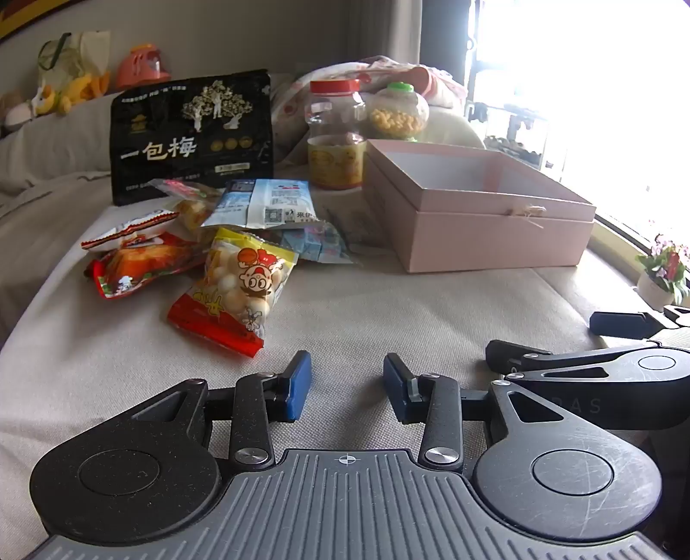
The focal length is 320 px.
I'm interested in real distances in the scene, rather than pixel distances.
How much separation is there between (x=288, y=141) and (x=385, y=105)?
18.3 centimetres

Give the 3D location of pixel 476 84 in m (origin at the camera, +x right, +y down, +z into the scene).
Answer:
(1.290, -1.965, 2.539)

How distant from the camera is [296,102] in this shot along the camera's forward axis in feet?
1.627

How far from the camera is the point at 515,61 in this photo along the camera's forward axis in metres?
1.996

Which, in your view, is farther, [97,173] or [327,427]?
[97,173]

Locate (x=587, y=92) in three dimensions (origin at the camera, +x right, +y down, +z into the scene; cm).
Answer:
(178.6, -141.2, 154.8)

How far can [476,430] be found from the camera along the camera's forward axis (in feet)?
0.427

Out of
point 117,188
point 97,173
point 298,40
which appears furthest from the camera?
point 298,40

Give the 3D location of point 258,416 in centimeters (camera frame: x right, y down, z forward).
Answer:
(-2.2, 3.4, 7.6)

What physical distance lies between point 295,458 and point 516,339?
0.590 feet

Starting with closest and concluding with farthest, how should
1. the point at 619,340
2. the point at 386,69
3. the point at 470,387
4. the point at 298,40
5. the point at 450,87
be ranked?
the point at 470,387 → the point at 619,340 → the point at 386,69 → the point at 450,87 → the point at 298,40

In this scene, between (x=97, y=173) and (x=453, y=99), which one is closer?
(x=453, y=99)

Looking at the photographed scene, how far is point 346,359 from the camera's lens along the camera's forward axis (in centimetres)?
17.5

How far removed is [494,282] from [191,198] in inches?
11.16

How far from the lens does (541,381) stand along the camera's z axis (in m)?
0.109

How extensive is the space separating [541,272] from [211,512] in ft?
0.985

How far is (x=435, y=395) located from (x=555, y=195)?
31.8 centimetres

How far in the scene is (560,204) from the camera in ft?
0.743

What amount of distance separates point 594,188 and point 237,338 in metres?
2.535

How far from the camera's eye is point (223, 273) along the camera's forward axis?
183 mm

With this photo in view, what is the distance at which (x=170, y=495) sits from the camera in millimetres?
44

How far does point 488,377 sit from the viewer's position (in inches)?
6.51

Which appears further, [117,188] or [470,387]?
[117,188]
